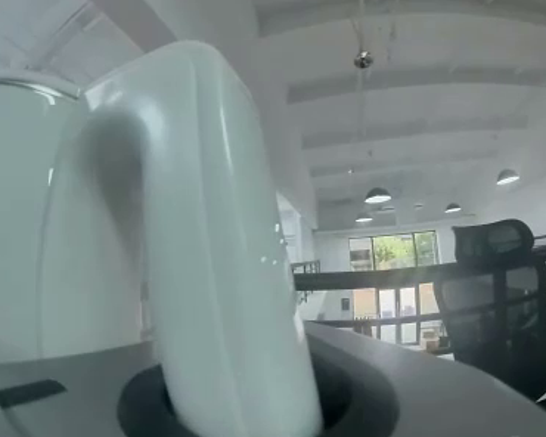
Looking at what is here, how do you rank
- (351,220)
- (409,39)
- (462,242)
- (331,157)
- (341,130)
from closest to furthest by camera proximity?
(462,242) → (409,39) → (341,130) → (331,157) → (351,220)

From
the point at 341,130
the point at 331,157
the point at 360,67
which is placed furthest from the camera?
the point at 331,157

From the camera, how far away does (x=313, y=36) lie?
2.292m

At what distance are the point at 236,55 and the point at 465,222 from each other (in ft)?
23.783

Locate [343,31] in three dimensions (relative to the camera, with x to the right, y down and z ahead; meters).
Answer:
(0.887, -2.327, 2.190)

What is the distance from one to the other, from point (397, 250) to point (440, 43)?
5232mm

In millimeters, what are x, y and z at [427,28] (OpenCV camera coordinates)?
(2021, -2437, 1964)

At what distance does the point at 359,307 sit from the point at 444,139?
5.557m

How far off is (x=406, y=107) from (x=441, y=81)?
828 millimetres

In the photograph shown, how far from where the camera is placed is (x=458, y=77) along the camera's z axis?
2644 millimetres

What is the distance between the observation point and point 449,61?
242.2 centimetres

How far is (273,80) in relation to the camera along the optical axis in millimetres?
2963

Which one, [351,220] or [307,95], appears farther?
[351,220]

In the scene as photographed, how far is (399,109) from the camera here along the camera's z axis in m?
3.614

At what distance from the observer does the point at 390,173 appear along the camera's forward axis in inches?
221.92

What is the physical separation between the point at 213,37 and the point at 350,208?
6.021m

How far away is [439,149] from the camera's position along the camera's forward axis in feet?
15.073

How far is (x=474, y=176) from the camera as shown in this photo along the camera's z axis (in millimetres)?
4915

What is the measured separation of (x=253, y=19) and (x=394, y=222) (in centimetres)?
610.3

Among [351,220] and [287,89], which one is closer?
[287,89]

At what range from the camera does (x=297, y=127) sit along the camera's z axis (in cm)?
424.5

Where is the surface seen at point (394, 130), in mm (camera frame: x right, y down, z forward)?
(2615, -1860, 4200)

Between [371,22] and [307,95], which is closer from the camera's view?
[371,22]
